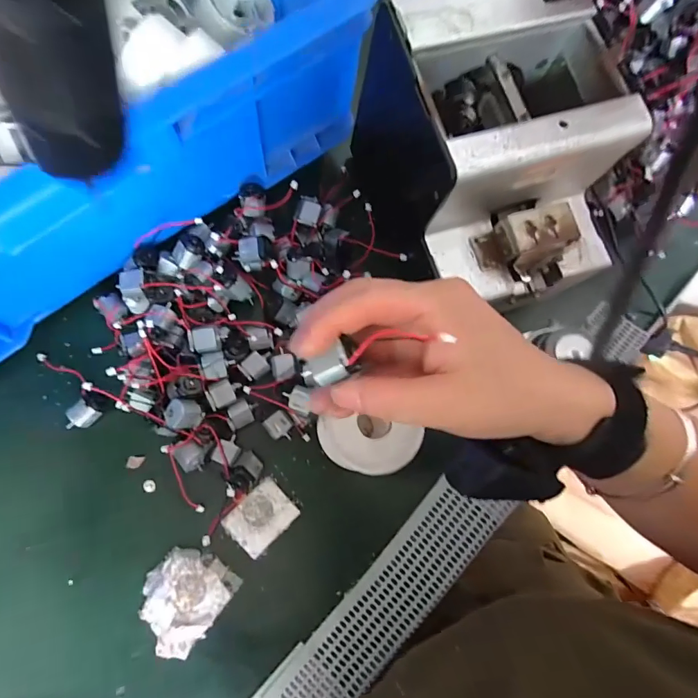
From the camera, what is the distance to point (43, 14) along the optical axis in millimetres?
82

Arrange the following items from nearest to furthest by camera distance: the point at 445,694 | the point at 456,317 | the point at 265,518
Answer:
the point at 456,317 → the point at 445,694 → the point at 265,518

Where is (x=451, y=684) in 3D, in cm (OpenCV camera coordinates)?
(4.8, 16.1, 21.6)

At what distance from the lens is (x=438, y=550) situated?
328 mm

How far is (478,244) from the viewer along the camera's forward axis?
0.983ft

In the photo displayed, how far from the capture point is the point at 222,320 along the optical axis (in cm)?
32.2

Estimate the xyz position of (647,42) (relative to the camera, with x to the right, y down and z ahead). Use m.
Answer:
(0.264, -0.274, 0.403)

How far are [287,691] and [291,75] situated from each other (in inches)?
15.82

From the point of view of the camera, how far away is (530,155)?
0.242 m

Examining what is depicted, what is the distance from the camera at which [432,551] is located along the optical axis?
1.074ft

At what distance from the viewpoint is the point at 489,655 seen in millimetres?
225

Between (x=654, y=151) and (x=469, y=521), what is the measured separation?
34.4cm

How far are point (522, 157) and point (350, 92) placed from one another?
0.155 m

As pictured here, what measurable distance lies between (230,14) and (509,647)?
42.6 cm

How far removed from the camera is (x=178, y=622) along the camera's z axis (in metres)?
0.293

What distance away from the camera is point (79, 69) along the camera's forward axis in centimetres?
9.8

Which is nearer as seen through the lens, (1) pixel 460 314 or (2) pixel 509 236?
(1) pixel 460 314

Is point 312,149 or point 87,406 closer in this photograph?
point 87,406

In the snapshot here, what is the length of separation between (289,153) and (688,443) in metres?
0.312

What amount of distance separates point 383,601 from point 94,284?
318 millimetres

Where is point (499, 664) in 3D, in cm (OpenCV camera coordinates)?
(7.1, 15.1, 21.7)

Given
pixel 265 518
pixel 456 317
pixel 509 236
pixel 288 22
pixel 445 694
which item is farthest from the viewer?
pixel 265 518

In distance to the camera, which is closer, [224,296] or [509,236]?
[509,236]
